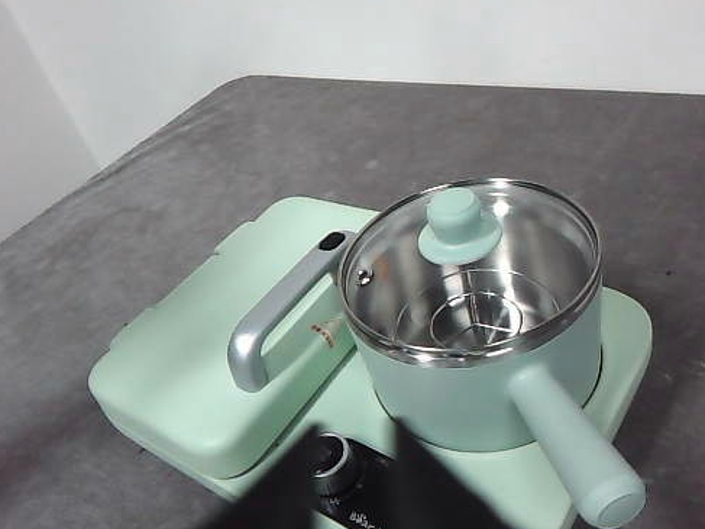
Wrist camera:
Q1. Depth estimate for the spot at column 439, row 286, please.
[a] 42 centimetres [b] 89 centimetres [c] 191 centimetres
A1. a

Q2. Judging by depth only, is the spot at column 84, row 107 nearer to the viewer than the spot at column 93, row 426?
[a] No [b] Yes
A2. a

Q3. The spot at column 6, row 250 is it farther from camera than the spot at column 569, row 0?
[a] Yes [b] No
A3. a

